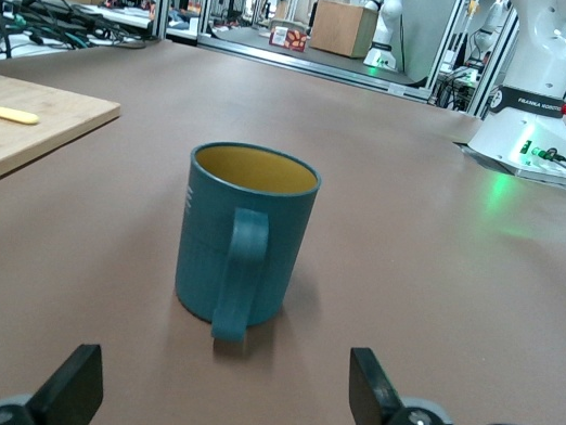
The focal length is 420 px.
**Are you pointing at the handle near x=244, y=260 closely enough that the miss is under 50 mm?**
Yes

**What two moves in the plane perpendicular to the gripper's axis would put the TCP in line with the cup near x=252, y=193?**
The in-plane displacement from the gripper axis to the cup near x=252, y=193 amounts to 9 mm right and 58 mm up.

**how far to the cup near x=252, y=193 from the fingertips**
Distance from the fingertips to the cup near x=252, y=193: 88 mm.

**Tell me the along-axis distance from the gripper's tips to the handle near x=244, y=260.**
The approach depth from the fingertips to the handle near x=244, y=260 is about 52 mm.

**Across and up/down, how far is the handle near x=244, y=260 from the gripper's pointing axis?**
The in-plane displacement from the gripper axis to the handle near x=244, y=260 amounts to 6 mm right and 25 mm up.

